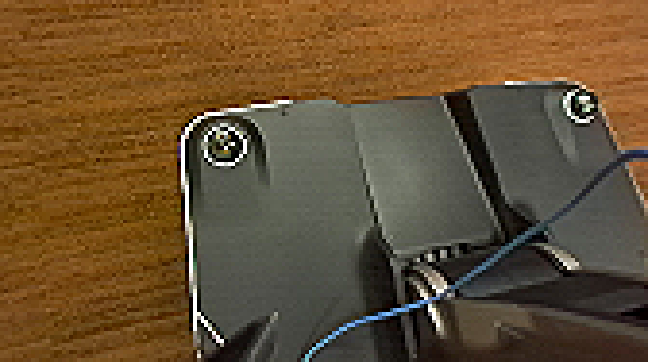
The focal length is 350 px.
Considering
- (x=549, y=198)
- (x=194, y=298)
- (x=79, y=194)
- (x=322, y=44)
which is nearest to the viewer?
(x=194, y=298)

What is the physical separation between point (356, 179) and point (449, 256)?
6.34 inches

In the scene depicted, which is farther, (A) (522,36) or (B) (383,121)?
(A) (522,36)

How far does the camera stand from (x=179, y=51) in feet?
2.44

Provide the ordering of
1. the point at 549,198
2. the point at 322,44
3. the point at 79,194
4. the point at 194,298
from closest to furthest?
the point at 194,298
the point at 549,198
the point at 79,194
the point at 322,44

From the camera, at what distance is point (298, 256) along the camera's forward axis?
1.391ft

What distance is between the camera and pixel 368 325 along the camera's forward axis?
404 mm

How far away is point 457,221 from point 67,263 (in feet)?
2.28

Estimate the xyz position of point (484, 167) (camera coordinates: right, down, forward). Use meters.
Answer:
(0.236, -0.020, 0.515)

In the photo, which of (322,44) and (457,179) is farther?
(322,44)

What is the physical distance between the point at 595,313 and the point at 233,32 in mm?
770

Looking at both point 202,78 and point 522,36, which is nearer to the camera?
point 202,78

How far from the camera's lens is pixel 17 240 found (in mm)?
604

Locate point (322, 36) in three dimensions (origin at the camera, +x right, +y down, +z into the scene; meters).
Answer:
(-0.004, -0.344, 0.829)

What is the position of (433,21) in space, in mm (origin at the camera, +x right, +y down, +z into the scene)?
(279, -406, 885)

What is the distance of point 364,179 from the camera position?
46.4 cm

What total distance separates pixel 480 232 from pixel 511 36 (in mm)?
655

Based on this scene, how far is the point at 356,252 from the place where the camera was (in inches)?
17.03

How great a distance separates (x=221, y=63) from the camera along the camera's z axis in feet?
2.46

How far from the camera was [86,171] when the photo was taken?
0.67 metres

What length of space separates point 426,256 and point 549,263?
0.14m

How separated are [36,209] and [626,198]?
1013mm

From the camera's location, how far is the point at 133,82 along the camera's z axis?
0.71 m
